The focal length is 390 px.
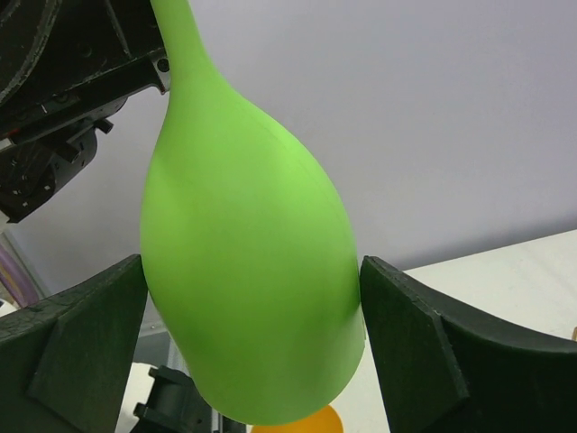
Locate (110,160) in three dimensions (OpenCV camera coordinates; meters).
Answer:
(-0.272, -0.086, 0.577)

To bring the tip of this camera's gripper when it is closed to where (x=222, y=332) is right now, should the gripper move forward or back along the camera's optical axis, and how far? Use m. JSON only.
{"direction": "back", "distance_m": 0.032}

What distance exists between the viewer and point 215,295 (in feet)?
0.368

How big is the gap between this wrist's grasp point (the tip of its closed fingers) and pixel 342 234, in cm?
4.0

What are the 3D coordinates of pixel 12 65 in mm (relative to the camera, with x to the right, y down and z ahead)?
(-96, -52, 128)

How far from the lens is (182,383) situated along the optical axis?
446 millimetres

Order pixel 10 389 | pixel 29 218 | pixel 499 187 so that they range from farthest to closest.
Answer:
pixel 499 187 > pixel 29 218 > pixel 10 389

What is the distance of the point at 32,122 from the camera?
15.7 cm

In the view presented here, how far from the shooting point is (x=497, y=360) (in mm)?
67

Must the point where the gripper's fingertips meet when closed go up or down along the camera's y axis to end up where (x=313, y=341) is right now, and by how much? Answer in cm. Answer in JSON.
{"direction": "down", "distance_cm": 2.1}

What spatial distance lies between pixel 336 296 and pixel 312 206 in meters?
0.031

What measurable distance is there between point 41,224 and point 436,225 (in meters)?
0.688

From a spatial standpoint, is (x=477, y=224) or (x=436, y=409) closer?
(x=436, y=409)

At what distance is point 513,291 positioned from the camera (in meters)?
0.662

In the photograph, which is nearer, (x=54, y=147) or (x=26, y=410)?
(x=26, y=410)

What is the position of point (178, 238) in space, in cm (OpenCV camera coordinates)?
(-3.1, 0.6, 10.9)

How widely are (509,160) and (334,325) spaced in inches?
26.75

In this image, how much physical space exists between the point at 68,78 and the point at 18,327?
0.107 m

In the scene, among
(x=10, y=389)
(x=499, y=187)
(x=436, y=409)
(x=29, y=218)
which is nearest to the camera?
(x=10, y=389)

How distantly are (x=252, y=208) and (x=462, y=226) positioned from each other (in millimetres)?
719

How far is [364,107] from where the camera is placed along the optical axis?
0.605m

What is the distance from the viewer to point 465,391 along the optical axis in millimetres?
77

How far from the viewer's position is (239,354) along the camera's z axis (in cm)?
12.1

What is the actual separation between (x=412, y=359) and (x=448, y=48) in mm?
589

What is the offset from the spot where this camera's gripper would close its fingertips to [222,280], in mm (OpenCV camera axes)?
(-5, 0, -38)

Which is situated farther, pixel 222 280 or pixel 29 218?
pixel 29 218

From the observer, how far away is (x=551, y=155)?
69.6 centimetres
